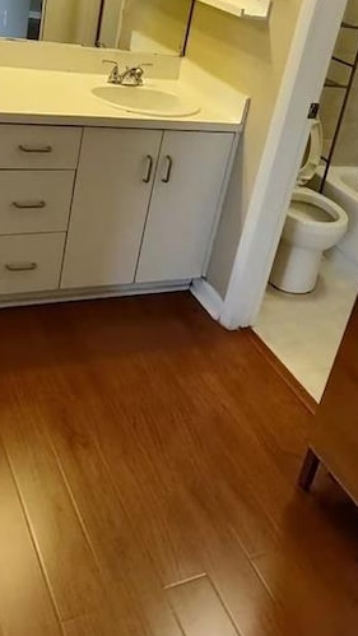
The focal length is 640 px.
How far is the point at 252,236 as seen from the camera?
2.40 m

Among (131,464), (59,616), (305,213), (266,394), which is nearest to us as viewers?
(59,616)

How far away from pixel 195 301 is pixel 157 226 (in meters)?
0.44

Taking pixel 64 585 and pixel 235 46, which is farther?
pixel 235 46

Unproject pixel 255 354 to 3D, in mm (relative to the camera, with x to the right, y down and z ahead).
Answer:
(295, 120, 2548)

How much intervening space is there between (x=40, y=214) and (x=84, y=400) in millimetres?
648

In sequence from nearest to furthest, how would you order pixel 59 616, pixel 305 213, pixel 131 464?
pixel 59 616 < pixel 131 464 < pixel 305 213

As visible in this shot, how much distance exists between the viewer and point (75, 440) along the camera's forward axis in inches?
79.5

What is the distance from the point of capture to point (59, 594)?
1.63 metres

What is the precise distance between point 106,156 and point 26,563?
4.13 ft

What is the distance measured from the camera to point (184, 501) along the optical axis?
1.91 metres

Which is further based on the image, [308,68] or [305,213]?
[305,213]

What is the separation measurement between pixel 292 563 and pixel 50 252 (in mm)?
1267

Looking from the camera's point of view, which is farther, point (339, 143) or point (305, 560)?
point (339, 143)

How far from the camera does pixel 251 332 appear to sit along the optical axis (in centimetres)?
267

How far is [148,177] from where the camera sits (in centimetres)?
232

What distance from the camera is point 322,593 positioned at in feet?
5.83

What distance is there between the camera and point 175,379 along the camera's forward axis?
234 cm

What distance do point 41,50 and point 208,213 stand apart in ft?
3.01

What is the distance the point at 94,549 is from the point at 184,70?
1.86 m

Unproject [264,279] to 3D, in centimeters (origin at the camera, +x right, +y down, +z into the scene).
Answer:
(34, -17, 256)

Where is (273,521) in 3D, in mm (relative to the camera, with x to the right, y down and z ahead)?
(261, 538, 1921)

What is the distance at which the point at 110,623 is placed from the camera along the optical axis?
1596mm
